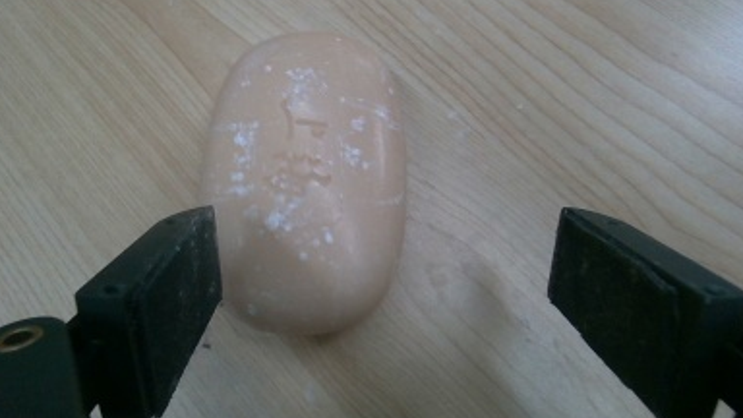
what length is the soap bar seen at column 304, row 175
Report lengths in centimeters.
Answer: approximately 8.6 centimetres
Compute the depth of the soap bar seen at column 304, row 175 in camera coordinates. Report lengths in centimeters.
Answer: approximately 10.8 centimetres
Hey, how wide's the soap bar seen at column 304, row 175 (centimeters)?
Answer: approximately 5.5 centimetres
